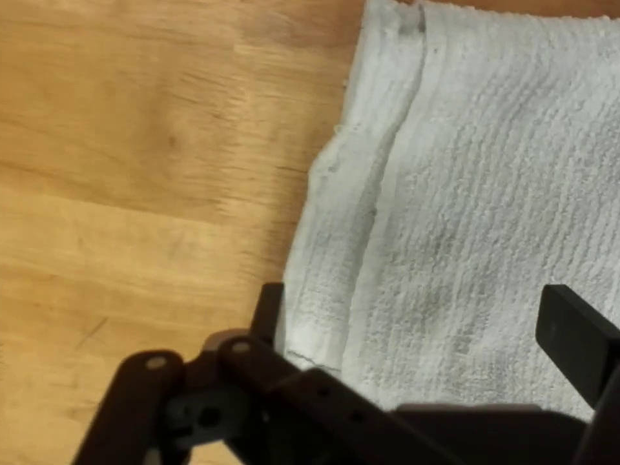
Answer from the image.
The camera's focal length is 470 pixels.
how much further back is the surface at (376, 131) compared to the surface at (135, 431)
Use centimetres.
Answer:
10.5
Find the distance between the surface at (290, 440) and the camera. Use centimetres.
Answer:
9.5
Checking: how far is the surface at (257, 175) from my camera right now in centimetres?
Answer:
20.7
What's the depth to the surface at (367, 322) in centimetres?
Answer:
20.9
From the camera's point of view, is the surface at (468, 206) or the surface at (119, 322) farther away?
Answer:
surface at (119, 322)
What is the direct line distance between the surface at (119, 322) and the surface at (468, 206) in centimetres?
Answer:
17.0
